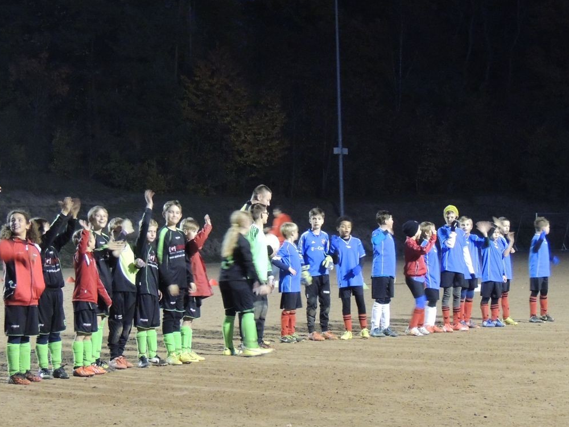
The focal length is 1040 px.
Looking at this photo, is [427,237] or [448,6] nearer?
[427,237]

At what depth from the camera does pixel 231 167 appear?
5141 cm

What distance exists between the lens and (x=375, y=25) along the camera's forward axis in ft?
205

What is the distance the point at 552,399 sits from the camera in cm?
996

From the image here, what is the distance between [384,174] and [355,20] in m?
11.2

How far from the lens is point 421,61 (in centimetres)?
6541

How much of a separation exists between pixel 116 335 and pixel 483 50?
59.3 meters

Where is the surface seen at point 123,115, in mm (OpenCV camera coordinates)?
(-7778, -4740, 50747)

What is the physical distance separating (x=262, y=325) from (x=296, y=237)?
1.66 m

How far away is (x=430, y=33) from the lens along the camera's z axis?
214ft

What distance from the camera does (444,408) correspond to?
31.5ft

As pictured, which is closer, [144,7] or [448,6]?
[144,7]

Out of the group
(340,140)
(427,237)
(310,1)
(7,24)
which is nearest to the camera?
(427,237)

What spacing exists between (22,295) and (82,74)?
138 ft

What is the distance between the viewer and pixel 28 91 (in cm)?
5061

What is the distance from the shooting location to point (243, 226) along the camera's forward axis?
13030mm

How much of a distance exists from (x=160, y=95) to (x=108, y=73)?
10.4ft

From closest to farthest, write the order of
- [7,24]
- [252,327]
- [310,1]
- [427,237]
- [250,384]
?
1. [250,384]
2. [252,327]
3. [427,237]
4. [7,24]
5. [310,1]

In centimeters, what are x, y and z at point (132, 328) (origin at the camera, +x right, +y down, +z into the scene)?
(-251, 189, 1710)

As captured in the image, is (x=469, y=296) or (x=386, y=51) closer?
(x=469, y=296)

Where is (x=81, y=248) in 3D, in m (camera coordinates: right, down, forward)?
(-2.32, 0.40, 11.95)

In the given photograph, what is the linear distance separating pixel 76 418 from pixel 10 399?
136 centimetres

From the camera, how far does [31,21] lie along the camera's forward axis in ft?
169
